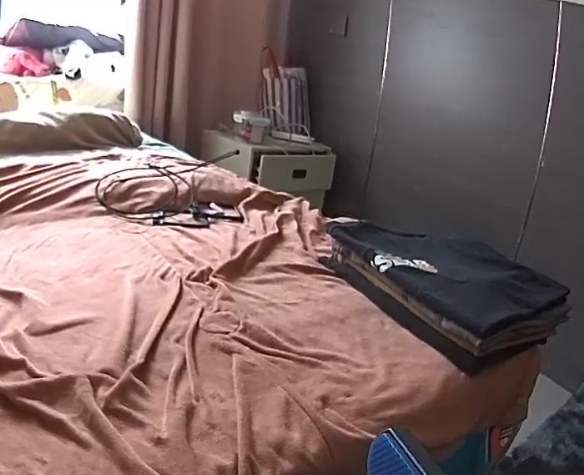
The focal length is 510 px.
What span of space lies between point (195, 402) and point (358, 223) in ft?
1.678

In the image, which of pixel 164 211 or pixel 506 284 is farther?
pixel 164 211

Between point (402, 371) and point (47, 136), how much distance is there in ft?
3.854

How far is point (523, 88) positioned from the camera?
4.937ft

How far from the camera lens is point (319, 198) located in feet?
6.965

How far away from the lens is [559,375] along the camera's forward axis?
147.1 cm

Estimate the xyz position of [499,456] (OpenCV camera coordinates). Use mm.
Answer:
(359, 334, 742)

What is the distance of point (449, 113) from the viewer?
1732 mm

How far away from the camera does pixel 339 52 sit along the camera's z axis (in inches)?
81.62

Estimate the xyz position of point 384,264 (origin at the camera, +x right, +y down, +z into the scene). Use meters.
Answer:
(0.138, 0.037, 0.760)

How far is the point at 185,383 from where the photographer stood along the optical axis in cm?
48.6

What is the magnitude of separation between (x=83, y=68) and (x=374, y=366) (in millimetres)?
1785

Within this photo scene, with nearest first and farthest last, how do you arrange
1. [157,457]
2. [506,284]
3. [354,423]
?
[157,457] < [354,423] < [506,284]

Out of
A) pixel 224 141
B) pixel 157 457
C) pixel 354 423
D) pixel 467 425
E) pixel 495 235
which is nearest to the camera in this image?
pixel 157 457

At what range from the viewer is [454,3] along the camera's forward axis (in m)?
1.641

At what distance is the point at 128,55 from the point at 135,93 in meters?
0.157

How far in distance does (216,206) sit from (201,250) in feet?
0.750

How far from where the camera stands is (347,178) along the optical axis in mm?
2123

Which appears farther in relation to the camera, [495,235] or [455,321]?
[495,235]

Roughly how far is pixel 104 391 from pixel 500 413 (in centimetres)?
57.5

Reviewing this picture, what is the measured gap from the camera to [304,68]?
2.238 m

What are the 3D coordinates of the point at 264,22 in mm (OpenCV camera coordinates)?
(-80, -961, 2177)

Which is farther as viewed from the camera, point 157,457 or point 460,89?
point 460,89
